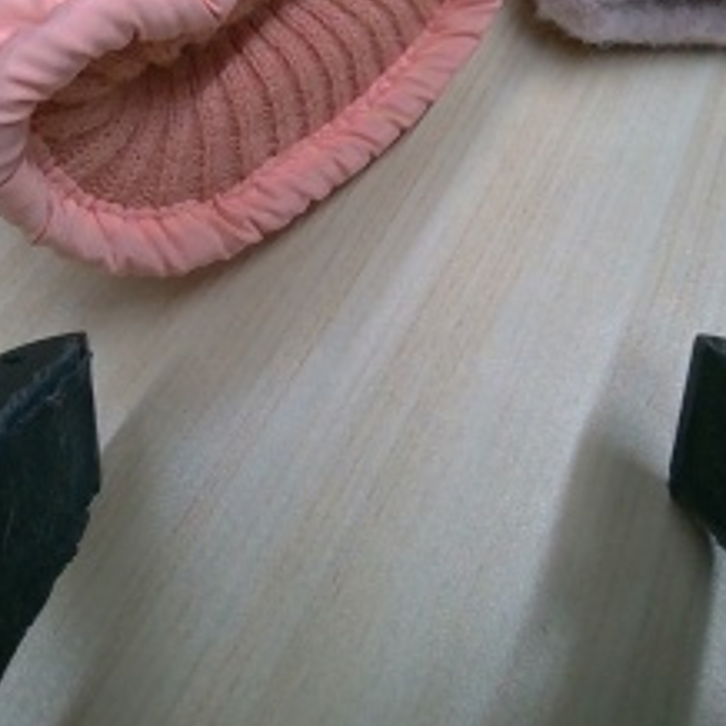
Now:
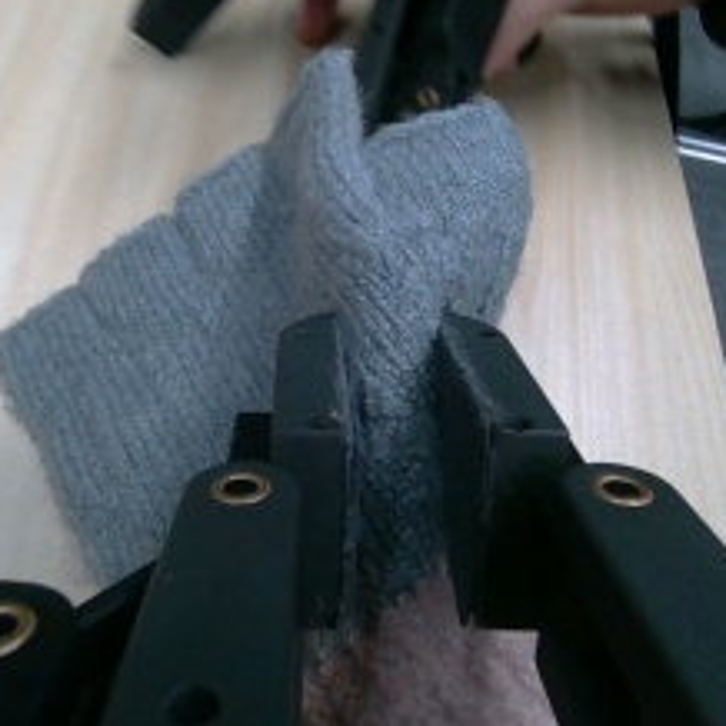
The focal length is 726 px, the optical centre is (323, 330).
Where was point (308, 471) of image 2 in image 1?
on the gripper
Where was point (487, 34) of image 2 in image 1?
moved
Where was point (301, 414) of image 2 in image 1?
on the gripper
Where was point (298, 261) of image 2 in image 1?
out of view
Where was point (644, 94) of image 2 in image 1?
out of view
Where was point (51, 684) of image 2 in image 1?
on the gripper
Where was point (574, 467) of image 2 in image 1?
on the gripper
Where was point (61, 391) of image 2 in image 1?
out of view
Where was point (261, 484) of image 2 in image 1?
on the gripper
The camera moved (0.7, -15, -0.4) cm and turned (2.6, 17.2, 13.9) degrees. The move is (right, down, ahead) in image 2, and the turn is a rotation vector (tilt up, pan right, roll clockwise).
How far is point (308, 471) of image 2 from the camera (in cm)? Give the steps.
Same point in image 1: it moves with the camera, so can't triangulate
Depth by eye: about 7.8 cm
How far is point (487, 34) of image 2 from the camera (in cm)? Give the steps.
Same point in image 1: it moved, so can't triangulate
Depth by eye: about 20.7 cm
